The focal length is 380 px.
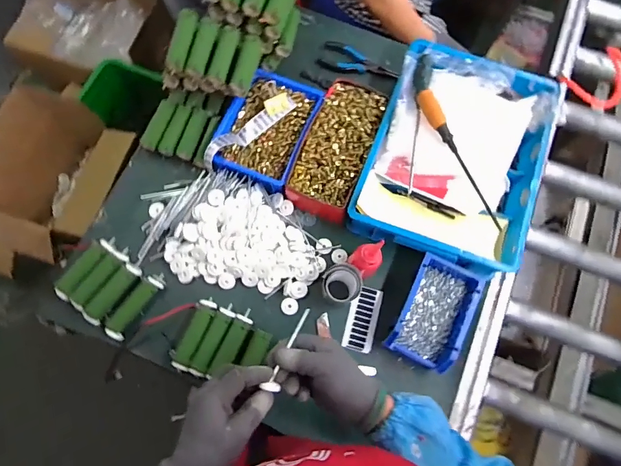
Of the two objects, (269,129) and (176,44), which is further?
(269,129)

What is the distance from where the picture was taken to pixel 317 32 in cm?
77.6

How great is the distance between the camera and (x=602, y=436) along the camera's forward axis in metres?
0.650

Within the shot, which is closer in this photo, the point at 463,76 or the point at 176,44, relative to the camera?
the point at 176,44

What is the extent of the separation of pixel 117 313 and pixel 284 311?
0.268 meters

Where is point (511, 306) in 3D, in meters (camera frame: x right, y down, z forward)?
(0.369, 0.135, 0.702)

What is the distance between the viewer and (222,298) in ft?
2.101

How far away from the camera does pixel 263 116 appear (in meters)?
0.674

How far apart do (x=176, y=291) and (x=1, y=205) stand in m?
0.731

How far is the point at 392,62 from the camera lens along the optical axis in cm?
78.7

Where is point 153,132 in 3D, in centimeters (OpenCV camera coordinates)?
(-28.4, -18.1, 69.0)

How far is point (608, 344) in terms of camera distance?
0.667 m

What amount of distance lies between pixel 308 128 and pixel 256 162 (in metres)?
0.109

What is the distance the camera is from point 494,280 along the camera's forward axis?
0.677 meters

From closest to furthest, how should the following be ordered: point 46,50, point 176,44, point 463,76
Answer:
1. point 176,44
2. point 463,76
3. point 46,50

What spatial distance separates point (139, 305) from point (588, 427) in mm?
781

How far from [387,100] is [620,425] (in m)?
0.929

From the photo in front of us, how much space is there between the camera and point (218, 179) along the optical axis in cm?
66.3

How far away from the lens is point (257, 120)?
26.68 inches

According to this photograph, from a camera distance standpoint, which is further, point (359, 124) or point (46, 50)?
point (46, 50)

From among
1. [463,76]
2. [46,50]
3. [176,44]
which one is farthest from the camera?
[46,50]

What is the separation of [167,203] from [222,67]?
0.250m

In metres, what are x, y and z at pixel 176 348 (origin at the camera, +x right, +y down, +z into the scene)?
(-0.210, 0.182, 0.599)
